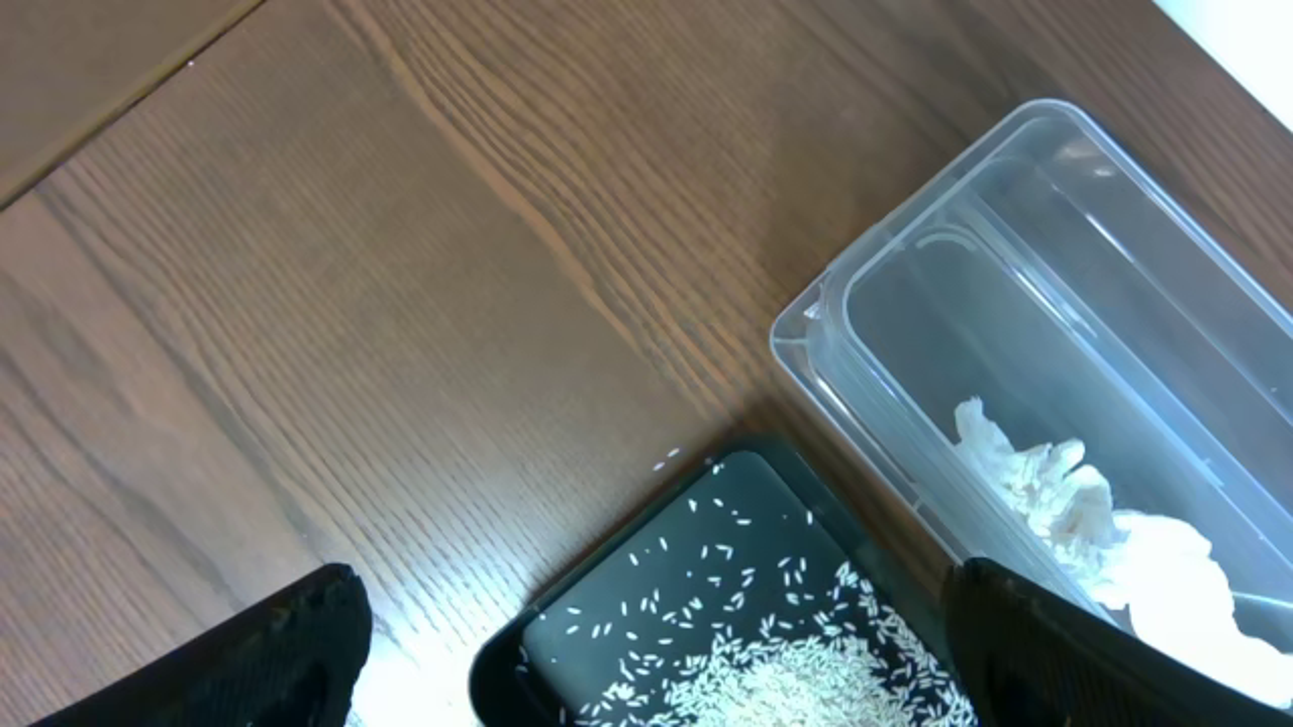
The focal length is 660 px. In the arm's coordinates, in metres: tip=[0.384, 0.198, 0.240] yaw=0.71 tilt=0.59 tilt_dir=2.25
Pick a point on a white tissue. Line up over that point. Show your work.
White tissue: at (1134, 554)
Going straight down, the gripper lands at: (638, 491)
Error right in the picture ≈ 0.227 m
Error up in the picture ≈ -0.025 m
Picture right, in the arm's axes = (cos(yaw), sin(yaw)) = (cos(0.71), sin(0.71)) = (0.758, 0.652)
Picture up, in the arm's axes = (-sin(yaw), cos(yaw)) = (-0.652, 0.758)
Move = error right × picture right + error up × picture up = 0.227 × (0.758, 0.652) + (-0.025) × (-0.652, 0.758) = (0.188, 0.129) m
New position = tip + move = (0.384, 0.198) + (0.188, 0.129) = (0.572, 0.327) m
Length of the move = √(0.188² + 0.129²) = 0.228 m
Lined up to begin with (within 0.02 m)? 0.228 ≥ 0.02, so no
